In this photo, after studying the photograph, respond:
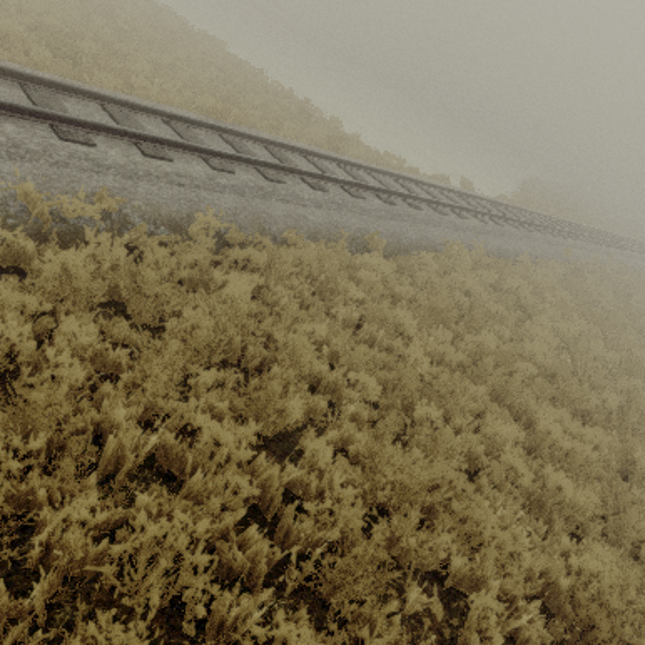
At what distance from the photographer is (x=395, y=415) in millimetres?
6326

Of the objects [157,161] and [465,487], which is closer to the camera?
[465,487]

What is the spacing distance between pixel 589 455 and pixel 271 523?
15.7 ft

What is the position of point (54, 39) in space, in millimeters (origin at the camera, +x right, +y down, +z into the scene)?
(-6364, -6845, 13098)

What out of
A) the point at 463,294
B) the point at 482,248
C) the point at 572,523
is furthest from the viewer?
the point at 482,248

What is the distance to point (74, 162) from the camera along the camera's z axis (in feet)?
25.1

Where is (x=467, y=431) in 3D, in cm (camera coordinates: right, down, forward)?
(188, 138, 680)

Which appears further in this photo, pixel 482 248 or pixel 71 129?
pixel 482 248

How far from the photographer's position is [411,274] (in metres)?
11.1

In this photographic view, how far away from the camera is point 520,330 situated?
1030cm

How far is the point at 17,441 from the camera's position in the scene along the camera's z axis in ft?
13.3

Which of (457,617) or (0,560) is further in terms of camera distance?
(457,617)

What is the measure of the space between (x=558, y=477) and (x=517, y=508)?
0.74 m

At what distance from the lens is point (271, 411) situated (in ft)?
17.6

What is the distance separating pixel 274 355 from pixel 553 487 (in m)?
3.70

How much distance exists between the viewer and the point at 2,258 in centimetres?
614

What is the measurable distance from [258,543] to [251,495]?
1.93 ft

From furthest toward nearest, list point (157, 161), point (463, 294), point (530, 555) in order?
point (463, 294)
point (157, 161)
point (530, 555)
